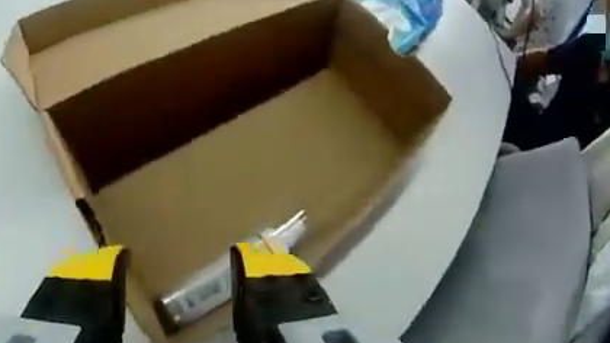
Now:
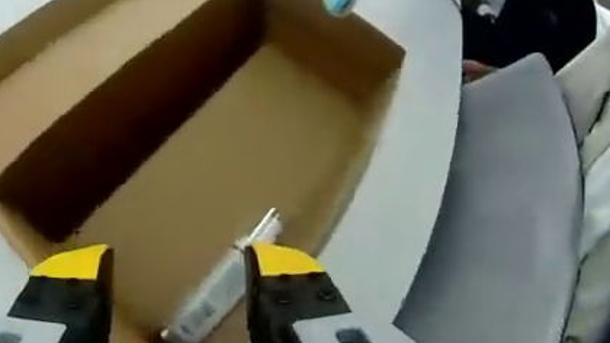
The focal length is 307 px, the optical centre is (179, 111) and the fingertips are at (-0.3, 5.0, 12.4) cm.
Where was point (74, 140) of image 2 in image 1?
[140, 95]
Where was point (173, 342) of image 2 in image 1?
[174, 311]
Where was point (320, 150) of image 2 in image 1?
[356, 171]
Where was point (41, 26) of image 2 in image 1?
out of view
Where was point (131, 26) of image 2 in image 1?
[214, 15]
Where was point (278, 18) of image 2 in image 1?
[345, 45]
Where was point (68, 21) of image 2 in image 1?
out of view
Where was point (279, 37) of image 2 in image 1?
[342, 63]
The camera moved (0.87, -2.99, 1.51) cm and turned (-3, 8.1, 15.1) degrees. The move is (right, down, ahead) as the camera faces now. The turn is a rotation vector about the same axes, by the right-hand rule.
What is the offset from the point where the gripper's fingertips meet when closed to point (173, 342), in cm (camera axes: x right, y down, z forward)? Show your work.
Same point in image 1: (174, 311)
Lens distortion: too large to triangulate
Depth by eye: about 15.2 cm
Right of the camera: about -0.4 cm
Down from the camera: about 14.4 cm
Offset = (right, down, depth) - fingertips = (-0.4, 14.4, 15.2) - (-0.3, 5.0, 12.4) = (-0.1, 9.4, 2.8) cm
Would closing now pinch that exact spot? no
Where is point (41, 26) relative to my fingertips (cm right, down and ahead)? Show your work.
Same point in image 1: out of view, so can't triangulate
Depth by eye: about 28.3 cm
Right of the camera: about -14.1 cm
Down from the camera: about -8.7 cm
Offset = (right, down, depth) - fingertips = (-14.1, -8.7, 28.3) - (-0.3, 5.0, 12.4) = (-13.8, -13.7, 15.9) cm
Would closing now pinch that exact spot? no
